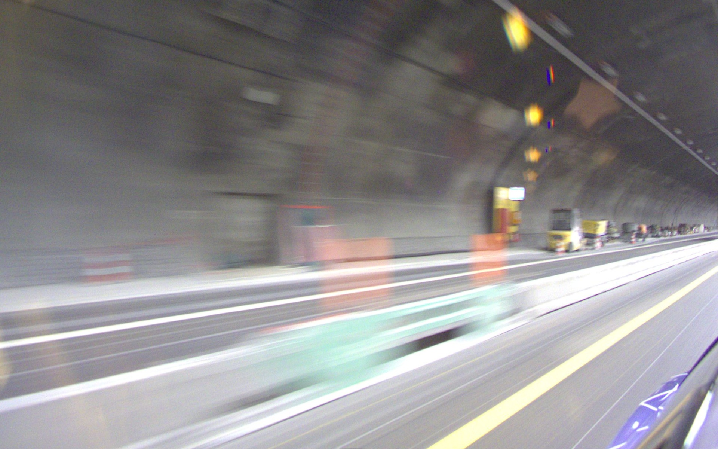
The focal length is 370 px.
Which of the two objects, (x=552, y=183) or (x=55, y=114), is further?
(x=552, y=183)

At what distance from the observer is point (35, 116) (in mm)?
7310

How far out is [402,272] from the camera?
10.6 metres

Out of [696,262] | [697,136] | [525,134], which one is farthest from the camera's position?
[697,136]

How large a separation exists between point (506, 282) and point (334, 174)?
6.18 metres

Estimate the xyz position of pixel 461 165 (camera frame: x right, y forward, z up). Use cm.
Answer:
(473, 1641, 231)

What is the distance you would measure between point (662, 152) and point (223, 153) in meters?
33.9

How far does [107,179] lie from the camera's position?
8.33 metres

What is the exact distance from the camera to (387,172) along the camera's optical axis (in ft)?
45.3

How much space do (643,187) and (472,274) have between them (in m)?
34.2

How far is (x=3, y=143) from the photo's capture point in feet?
23.5

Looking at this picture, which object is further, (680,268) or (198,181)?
(680,268)

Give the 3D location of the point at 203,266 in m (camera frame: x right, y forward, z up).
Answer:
(-3.84, 9.46, -1.14)

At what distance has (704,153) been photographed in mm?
33811

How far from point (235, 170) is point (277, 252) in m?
2.67

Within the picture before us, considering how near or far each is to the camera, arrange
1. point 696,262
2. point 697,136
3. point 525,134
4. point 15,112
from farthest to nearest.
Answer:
1. point 697,136
2. point 525,134
3. point 696,262
4. point 15,112

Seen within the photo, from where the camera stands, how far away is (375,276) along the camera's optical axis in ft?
32.4

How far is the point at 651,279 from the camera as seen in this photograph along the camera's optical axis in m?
9.62

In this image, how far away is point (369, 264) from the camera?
38.4ft

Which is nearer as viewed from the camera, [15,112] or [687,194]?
[15,112]

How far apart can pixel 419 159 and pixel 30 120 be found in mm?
11517

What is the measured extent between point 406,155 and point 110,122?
31.0ft

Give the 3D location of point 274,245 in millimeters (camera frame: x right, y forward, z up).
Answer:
(-2413, 11275, -744)
